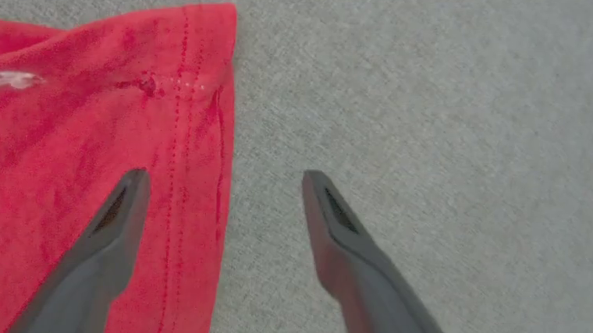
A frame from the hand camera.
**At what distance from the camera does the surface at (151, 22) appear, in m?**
about 0.111 m

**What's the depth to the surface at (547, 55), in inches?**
about 6.8 in

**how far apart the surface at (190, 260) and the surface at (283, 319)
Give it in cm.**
about 4.1 cm

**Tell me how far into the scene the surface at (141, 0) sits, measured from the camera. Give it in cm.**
about 11.1 cm

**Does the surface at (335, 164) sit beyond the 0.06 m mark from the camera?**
yes

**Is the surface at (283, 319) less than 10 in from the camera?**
yes

